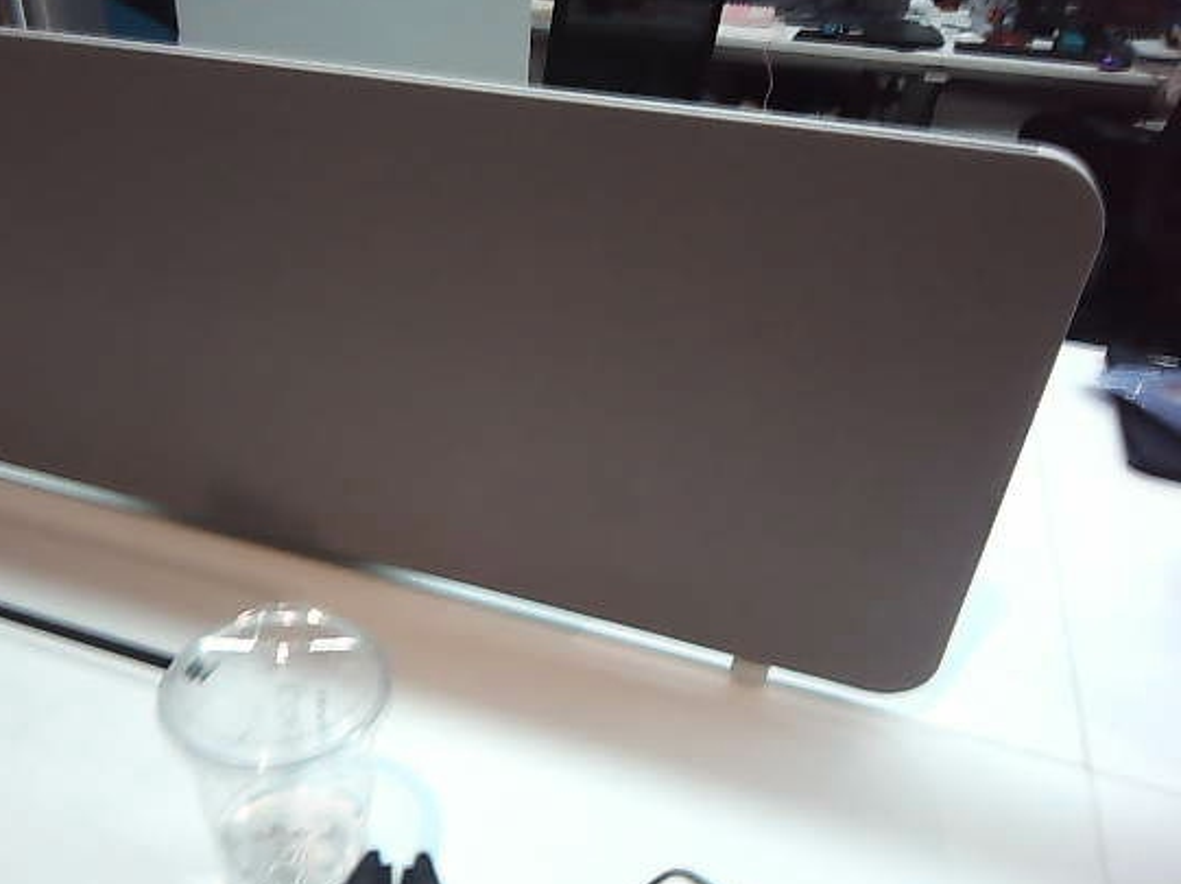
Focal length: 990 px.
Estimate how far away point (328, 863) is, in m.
0.443
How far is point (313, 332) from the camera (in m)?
0.605
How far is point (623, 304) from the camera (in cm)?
51.9
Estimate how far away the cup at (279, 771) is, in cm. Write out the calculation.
Real span ~ 7.7 cm
Edges: (201, 802), (372, 735)
Apparent span = sqrt((372 - 201)**2 + (802 - 735)**2) = 184 px
Distance = focal length * real span / apparent span = 990 * 7.7 / 184 = 41.4 cm
